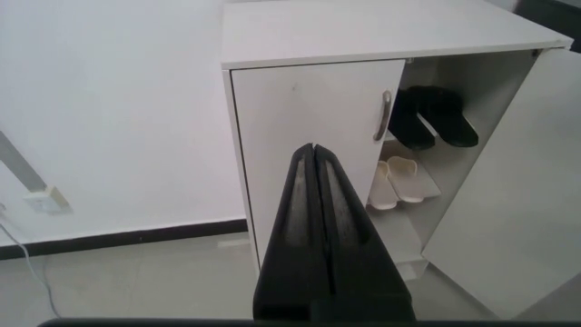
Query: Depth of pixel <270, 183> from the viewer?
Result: 0.557m
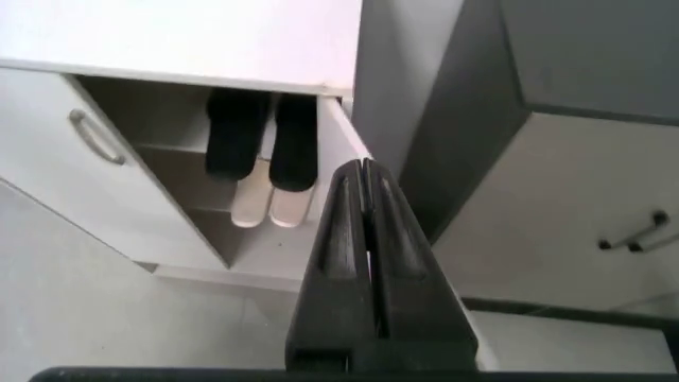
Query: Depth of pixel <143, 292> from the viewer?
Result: 1.084m
